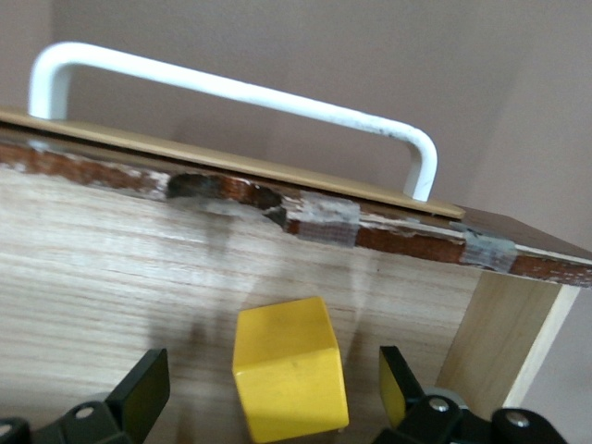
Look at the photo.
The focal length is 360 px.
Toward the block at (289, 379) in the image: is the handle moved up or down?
down

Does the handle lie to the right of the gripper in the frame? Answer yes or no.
no

